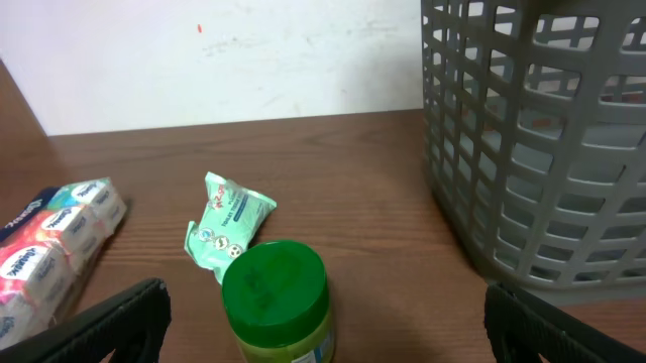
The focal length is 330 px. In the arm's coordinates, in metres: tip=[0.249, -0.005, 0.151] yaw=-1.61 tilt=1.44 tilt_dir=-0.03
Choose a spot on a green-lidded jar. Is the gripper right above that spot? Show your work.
Green-lidded jar: at (275, 283)
Spot straight below the gripper: below the image
Offset right in the image ≈ -0.036 m
Offset up in the image ≈ 0.074 m
Image right, in the arm's axes = (cos(yaw), sin(yaw)) = (cos(-1.61), sin(-1.61)) = (-0.039, -0.999)
Image up, in the arm's axes = (-sin(yaw), cos(yaw)) = (0.999, -0.039)
Move = offset right × image right + offset up × image up = -0.036 × (-0.039, -0.999) + 0.074 × (0.999, -0.039) = (0.075, 0.033) m
Target = tip + move = (0.249, -0.005) + (0.075, 0.033) = (0.324, 0.028) m
Distance to move = √(0.075² + 0.033²) = 0.082 m
Lined up (within 0.02 m)? 0.082 ≥ 0.02, so no
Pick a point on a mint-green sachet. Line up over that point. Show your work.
Mint-green sachet: at (238, 208)
Spot straight below the gripper: below the image
Offset right in the image ≈ -0.098 m
Offset up in the image ≈ 0.206 m
Image right, in the arm's axes = (cos(yaw), sin(yaw)) = (cos(-1.61), sin(-1.61)) = (-0.039, -0.999)
Image up, in the arm's axes = (-sin(yaw), cos(yaw)) = (0.999, -0.039)
Move = offset right × image right + offset up × image up = -0.098 × (-0.039, -0.999) + 0.206 × (0.999, -0.039) = (0.210, 0.090) m
Target = tip + move = (0.249, -0.005) + (0.210, 0.090) = (0.459, 0.085) m
Distance to move = √(0.210² + 0.090²) = 0.228 m
Lined up already (within 0.02 m)? 0.228 ≥ 0.02, so no
